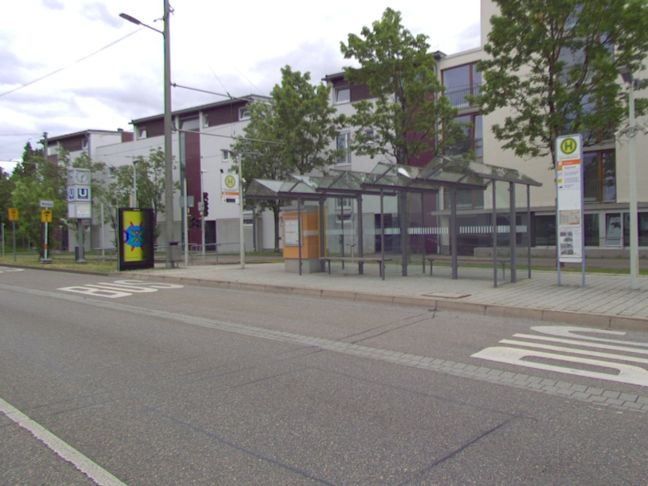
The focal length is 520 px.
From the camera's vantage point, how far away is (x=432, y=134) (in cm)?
2398

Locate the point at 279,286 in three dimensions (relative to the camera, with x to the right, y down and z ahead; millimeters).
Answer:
(-1084, 1020, 12695)

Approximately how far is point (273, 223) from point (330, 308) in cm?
2707

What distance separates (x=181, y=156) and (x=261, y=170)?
13.3 meters

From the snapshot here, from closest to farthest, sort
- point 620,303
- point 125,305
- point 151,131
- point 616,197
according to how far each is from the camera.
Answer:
point 620,303
point 125,305
point 616,197
point 151,131

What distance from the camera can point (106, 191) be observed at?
48.2m

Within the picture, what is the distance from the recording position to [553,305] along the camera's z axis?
847cm

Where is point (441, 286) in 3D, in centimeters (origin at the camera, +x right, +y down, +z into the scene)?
(263, 94, 1143)

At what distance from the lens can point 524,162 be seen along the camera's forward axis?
25.3 meters

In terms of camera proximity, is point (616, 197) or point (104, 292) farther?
point (616, 197)

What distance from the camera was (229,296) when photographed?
1255 cm

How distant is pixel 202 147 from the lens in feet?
131

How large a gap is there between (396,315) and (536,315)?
2.33 m

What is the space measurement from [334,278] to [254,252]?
23690mm

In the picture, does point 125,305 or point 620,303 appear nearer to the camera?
point 620,303

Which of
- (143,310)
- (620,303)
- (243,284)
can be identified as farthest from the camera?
(243,284)

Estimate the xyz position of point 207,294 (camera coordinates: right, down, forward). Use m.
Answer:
(-2.90, 1.25, 13.10)

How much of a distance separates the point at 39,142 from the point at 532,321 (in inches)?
2214

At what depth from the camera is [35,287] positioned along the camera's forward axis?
1711 centimetres

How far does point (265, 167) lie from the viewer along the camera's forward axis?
31337 millimetres

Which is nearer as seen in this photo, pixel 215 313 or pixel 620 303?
pixel 620 303

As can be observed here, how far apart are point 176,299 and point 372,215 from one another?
20.2 m

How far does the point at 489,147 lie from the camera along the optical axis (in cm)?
2660
